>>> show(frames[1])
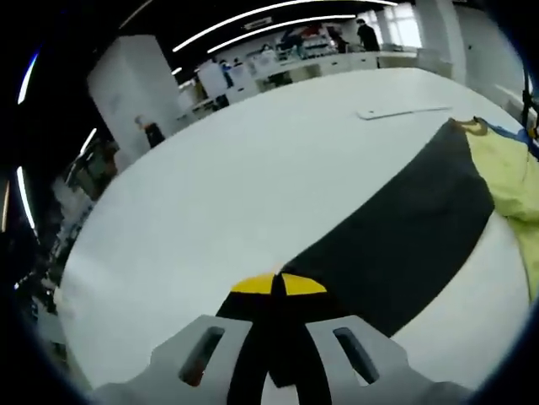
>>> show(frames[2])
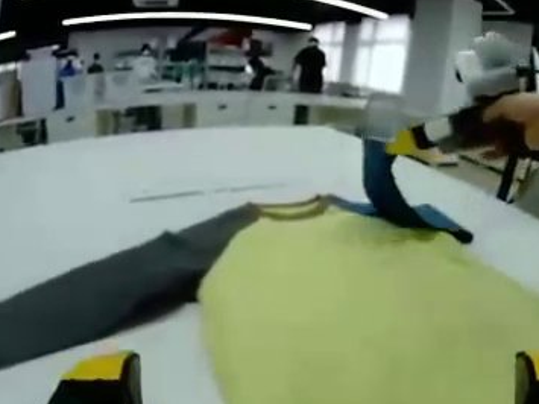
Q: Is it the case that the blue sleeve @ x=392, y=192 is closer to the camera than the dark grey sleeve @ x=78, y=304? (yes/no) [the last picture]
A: No
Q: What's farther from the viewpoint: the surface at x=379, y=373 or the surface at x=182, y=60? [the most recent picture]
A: The surface at x=182, y=60 is the farther one.
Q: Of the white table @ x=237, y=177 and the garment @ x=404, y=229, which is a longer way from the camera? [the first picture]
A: Farther: the white table
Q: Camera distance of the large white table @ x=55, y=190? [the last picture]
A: The large white table @ x=55, y=190 sits about 52.5 cm away.
